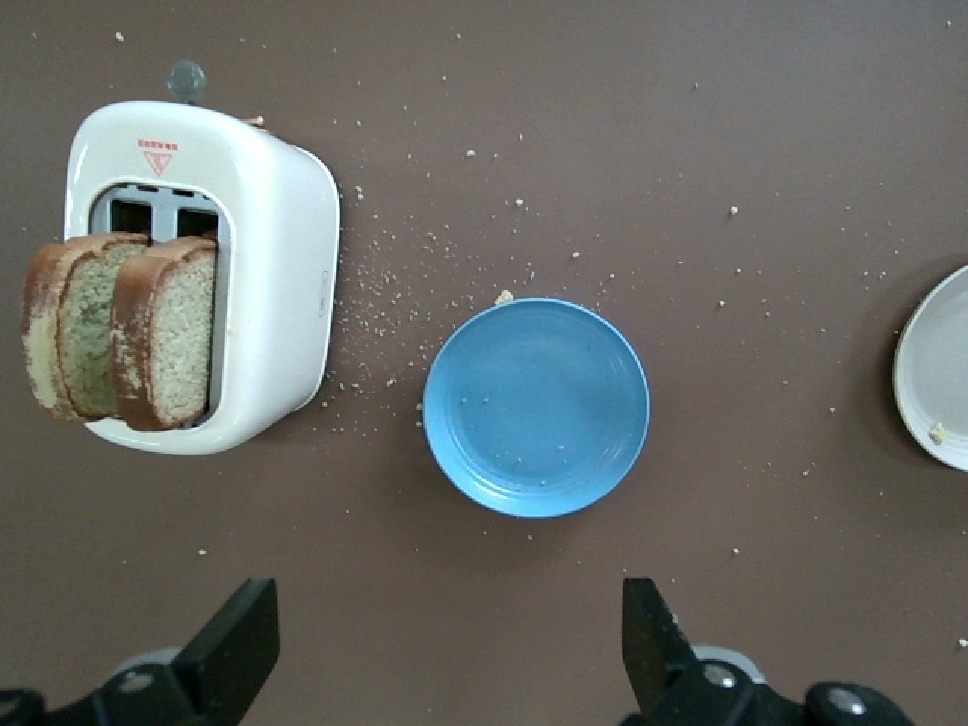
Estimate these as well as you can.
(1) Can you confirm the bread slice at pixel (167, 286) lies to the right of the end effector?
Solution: No
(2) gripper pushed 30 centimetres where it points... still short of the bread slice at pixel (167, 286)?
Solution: No
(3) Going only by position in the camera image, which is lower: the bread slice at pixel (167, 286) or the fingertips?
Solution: The fingertips
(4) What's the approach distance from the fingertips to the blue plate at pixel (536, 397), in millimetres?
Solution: About 367 millimetres
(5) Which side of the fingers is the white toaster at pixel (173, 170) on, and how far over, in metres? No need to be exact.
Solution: Left by 0.18 metres
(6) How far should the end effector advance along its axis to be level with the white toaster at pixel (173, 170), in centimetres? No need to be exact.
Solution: About 20 centimetres
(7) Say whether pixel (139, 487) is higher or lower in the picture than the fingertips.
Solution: Higher
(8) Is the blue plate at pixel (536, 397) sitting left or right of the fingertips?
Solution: Right
